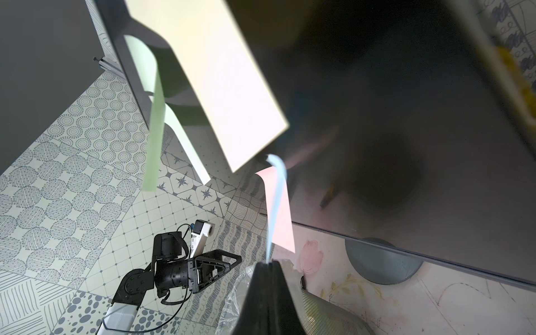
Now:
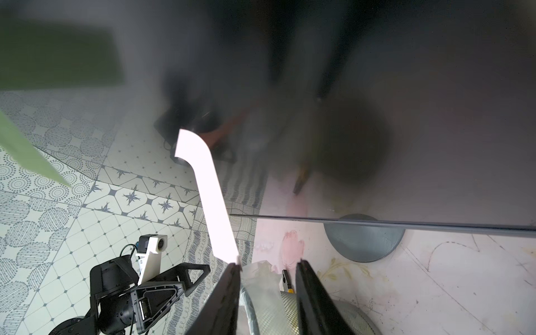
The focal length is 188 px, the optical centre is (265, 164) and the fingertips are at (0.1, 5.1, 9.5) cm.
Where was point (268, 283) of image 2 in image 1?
[291, 277]
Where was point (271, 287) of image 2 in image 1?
[294, 281]
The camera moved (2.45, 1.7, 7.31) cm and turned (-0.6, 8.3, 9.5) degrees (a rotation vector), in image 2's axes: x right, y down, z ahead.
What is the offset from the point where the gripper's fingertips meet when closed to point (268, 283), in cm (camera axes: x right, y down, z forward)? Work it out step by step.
In image 1: (291, 277)
Lens distortion: small, but non-square pixels can throw off triangulation
Estimated depth ≈ 27.0 cm
Right of the camera ≈ 0.5 cm
Down from the camera ≈ 16.0 cm
From the fingertips = (right, down, depth) - fingertips = (0.5, 16.0, 27.0) - (0.1, 5.1, 9.5) = (0.4, 10.9, 17.5) cm
If I closed now, would that point be between the fingertips? no
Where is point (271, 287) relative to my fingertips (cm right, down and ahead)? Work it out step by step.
In image 1: (294, 281)
Lens distortion: small, but non-square pixels can throw off triangulation
Estimated depth ≈ 26.4 cm
Right of the camera ≈ 0.9 cm
Down from the camera ≈ 16.2 cm
From the fingertips = (right, down, depth) - fingertips = (0.9, 16.2, 26.4) - (0.1, 5.1, 9.5) = (0.8, 11.1, 16.9) cm
If I closed now, would that point be between the fingertips? no
